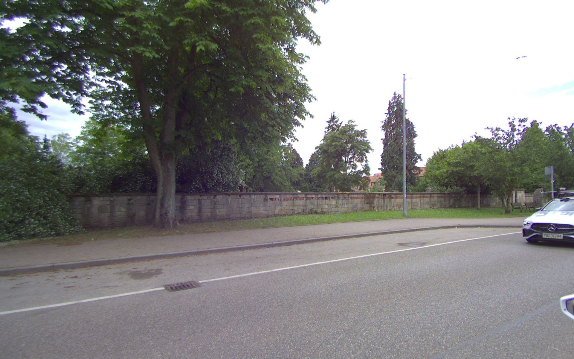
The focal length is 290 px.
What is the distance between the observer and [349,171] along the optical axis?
2414 inches

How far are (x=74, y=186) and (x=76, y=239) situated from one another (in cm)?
497

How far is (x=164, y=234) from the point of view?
992cm

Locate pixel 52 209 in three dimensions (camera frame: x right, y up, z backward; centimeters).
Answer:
(-783, -89, -974)

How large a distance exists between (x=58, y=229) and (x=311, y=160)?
62.9 m

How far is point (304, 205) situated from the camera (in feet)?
57.1

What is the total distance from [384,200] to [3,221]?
2001 centimetres

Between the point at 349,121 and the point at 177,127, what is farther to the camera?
the point at 349,121

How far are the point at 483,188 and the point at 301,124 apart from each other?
25.2 metres

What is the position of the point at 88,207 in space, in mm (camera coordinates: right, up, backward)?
(-7998, -985, -11739)

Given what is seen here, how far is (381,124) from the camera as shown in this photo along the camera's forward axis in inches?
2202

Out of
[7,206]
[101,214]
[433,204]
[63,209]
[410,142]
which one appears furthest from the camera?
[410,142]

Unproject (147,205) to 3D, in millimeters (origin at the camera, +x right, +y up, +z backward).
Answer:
(-6212, -1005, -12871)

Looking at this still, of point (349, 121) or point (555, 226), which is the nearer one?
point (555, 226)

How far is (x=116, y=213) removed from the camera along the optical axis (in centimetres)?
1225

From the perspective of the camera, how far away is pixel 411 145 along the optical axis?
173 ft

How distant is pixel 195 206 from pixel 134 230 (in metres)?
3.57

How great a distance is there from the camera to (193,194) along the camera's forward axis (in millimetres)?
13865

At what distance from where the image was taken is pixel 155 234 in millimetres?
9816

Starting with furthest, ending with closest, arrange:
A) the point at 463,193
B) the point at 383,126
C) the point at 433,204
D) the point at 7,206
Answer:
the point at 383,126, the point at 463,193, the point at 433,204, the point at 7,206

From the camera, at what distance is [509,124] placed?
19.3 metres

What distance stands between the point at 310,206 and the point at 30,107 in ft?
43.0
